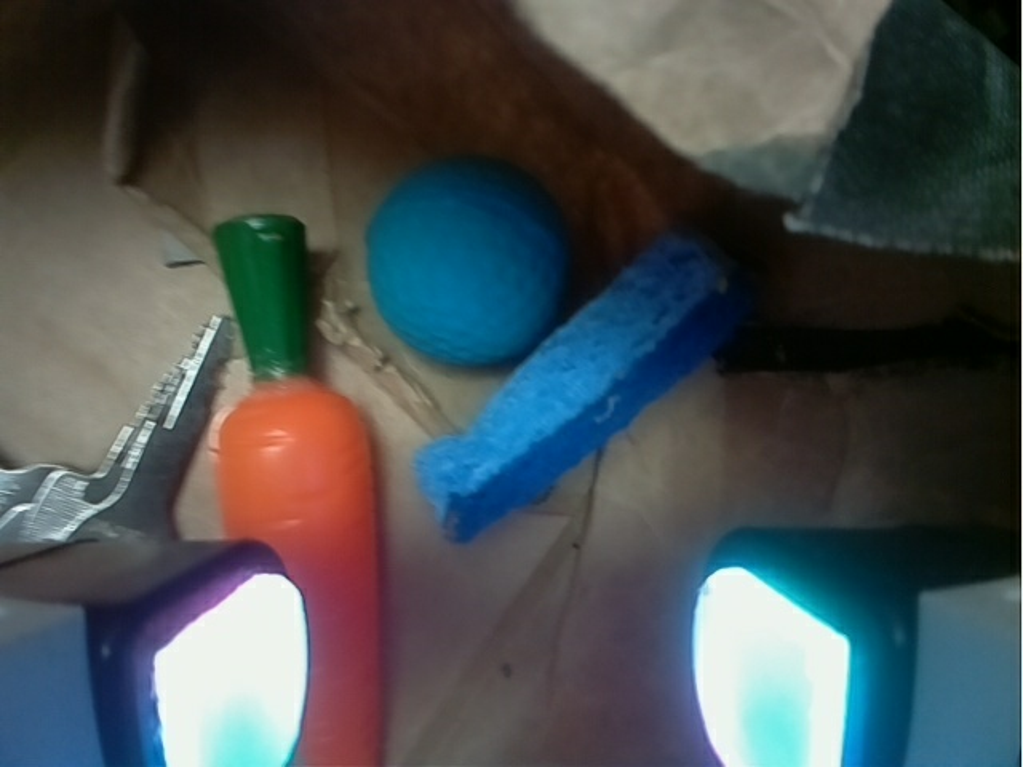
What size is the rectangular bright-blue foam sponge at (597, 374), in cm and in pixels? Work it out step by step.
Actual size ≈ 7.0 cm
Opposite edges: (438, 516), (725, 261)
Apparent size = √((725 − 438)² + (516 − 261)²) = 384 px
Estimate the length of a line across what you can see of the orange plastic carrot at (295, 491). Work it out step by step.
Actual size ≈ 2.9 cm
Opposite edges: (219, 497), (372, 486)
Apparent size = √((372 − 219)² + (497 − 486)²) = 153 px
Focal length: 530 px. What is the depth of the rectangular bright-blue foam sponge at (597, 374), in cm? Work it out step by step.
Depth = focal length × actual size ÷ apparent size = 530 × 7.0 ÷ 384 = 9.7 cm
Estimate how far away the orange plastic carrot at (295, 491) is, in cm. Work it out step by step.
Depth = focal length × actual size ÷ apparent size = 530 × 2.9 ÷ 153 = 10.0 cm
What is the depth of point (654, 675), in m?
0.13
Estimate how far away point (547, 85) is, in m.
0.13
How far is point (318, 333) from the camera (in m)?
0.12
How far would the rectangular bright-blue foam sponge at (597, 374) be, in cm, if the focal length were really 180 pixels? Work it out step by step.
Depth = focal length × actual size ÷ apparent size = 180 × 7.0 ÷ 384 = 3.3 cm
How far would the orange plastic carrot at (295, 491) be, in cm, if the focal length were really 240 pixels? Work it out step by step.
Depth = focal length × actual size ÷ apparent size = 240 × 2.9 ÷ 153 = 4.5 cm
